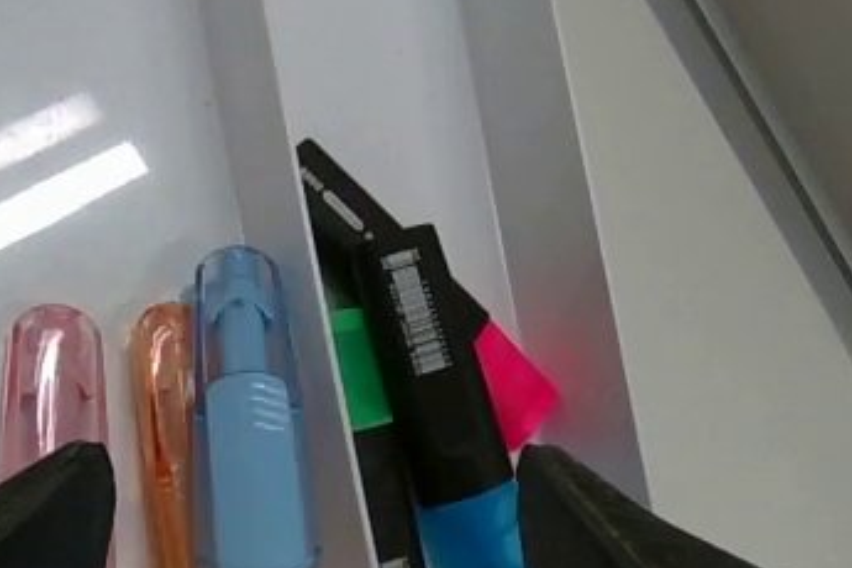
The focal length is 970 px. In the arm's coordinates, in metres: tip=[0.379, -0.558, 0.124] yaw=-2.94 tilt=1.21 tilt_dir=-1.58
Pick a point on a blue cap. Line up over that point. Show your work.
Blue cap: pixel (472, 534)
Going straight down, the gripper lands at: (146, 515)
Offset right in the image ≈ 0.087 m
Offset up in the image ≈ -0.002 m
Image right, in the arm's axes = (cos(yaw), sin(yaw)) = (cos(-2.94), sin(-2.94)) = (-0.980, -0.200)
Image up, in the arm's axes = (-sin(yaw), cos(yaw)) = (0.200, -0.980)
Move = offset right · image right + offset up · image up = 0.087 · (-0.980, -0.200) + (-0.002) · (0.200, -0.980) = (-0.086, -0.015) m
Goal = tip + move = (0.379, -0.558) + (-0.086, -0.015) = (0.293, -0.573) m
Length of the move = √((-0.086)² + (-0.015)²) = 0.087 m
Lined up before moving (within 0.02 m)? 0.087 ≥ 0.02, so no
